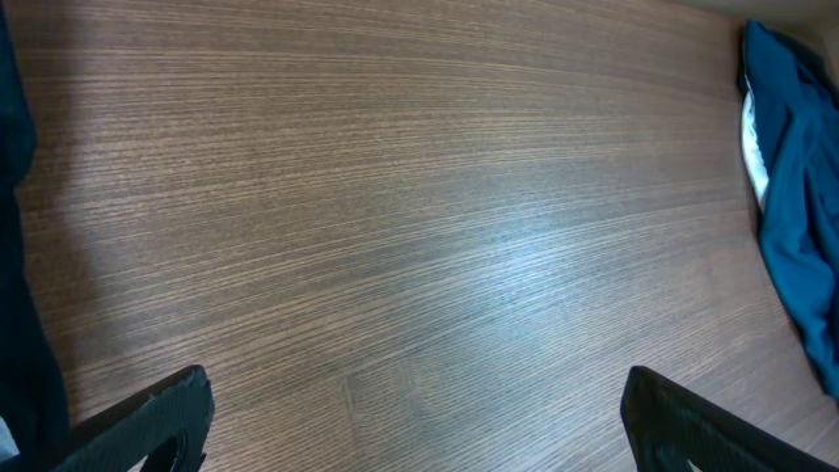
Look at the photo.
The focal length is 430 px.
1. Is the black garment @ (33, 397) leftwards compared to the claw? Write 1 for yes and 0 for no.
1
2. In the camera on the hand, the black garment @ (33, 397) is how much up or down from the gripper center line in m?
down: 0.047 m
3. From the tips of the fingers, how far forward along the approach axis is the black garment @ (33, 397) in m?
roughly 0.040 m
